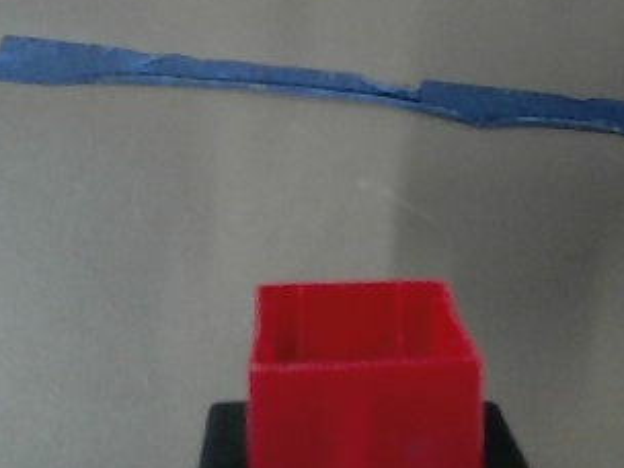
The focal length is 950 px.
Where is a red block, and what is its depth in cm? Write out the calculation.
Position in the image: (364, 409)
Endpoints: (249, 445), (481, 445)
Apparent size = 481 - 249 = 232 px
Actual size ≈ 3.1 cm
Distance from the camera = focal length · actual size / apparent size = 950 · 3.1 / 232 = 12.7 cm
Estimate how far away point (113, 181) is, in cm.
20.6
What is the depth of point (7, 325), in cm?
20.9
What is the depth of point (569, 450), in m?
0.214
